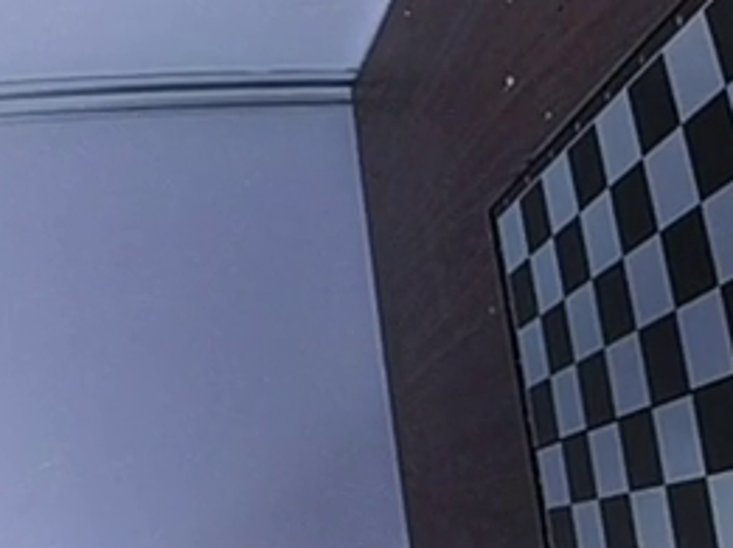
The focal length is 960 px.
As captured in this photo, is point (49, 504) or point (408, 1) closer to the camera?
point (408, 1)

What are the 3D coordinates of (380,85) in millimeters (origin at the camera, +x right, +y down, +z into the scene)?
(11, -163, 817)

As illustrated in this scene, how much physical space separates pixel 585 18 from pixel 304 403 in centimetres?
50.8

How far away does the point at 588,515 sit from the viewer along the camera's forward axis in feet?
1.420

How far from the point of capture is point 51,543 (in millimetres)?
782

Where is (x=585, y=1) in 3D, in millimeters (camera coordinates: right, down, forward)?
(105, -133, 441)

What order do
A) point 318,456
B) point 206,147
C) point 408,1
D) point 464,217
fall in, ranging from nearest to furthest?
point 464,217
point 408,1
point 318,456
point 206,147

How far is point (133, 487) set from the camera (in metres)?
0.810

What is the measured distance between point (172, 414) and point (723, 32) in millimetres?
642

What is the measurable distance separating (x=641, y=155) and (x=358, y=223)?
565mm

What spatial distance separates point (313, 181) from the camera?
92.7 centimetres

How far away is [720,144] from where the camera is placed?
1.040 feet

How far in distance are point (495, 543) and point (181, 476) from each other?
33.1cm

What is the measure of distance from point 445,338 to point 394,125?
19.5 cm

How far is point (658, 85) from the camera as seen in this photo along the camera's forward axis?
354mm

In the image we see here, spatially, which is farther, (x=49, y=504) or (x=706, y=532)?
(x=49, y=504)

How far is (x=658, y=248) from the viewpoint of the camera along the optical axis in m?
0.360

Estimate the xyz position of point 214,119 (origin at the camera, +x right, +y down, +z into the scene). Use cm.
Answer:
(-15.1, -15.3, 93.1)

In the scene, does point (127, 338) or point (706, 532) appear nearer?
point (706, 532)

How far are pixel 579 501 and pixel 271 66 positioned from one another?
23.56 inches

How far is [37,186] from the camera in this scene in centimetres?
87.6

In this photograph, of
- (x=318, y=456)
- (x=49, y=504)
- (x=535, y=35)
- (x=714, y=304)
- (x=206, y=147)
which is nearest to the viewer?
(x=714, y=304)

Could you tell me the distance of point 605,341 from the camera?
0.409 meters
